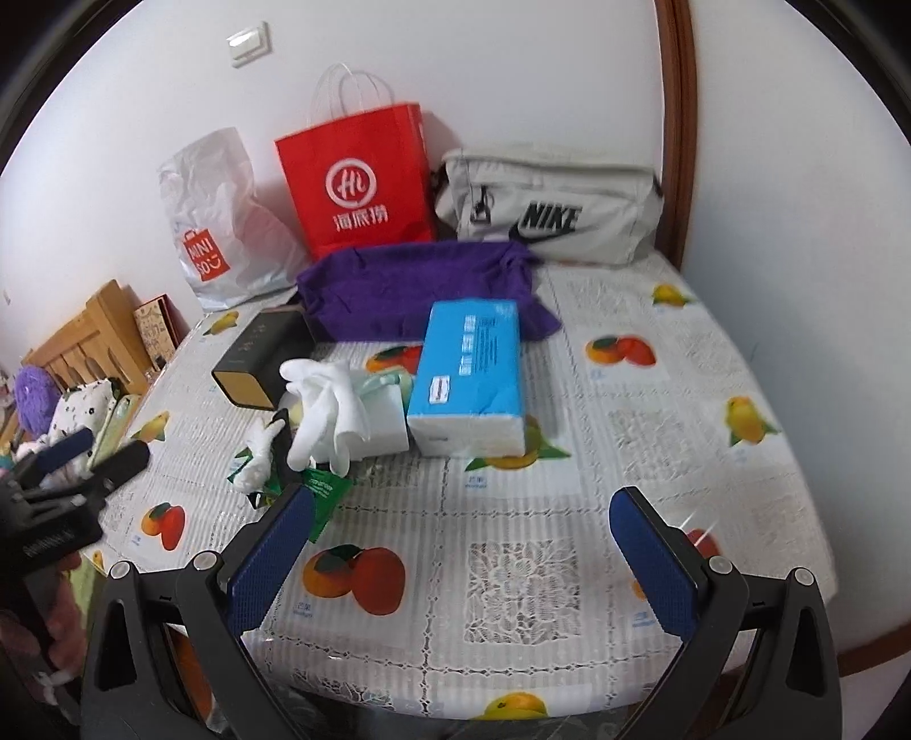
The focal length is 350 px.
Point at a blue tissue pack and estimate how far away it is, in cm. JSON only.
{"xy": [466, 409], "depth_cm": 25.9}
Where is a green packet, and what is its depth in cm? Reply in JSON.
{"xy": [327, 486], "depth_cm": 24.2}
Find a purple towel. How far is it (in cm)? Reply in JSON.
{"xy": [377, 294], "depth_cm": 49.5}
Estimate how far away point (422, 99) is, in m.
0.471
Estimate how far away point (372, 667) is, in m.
0.176
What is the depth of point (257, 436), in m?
0.272
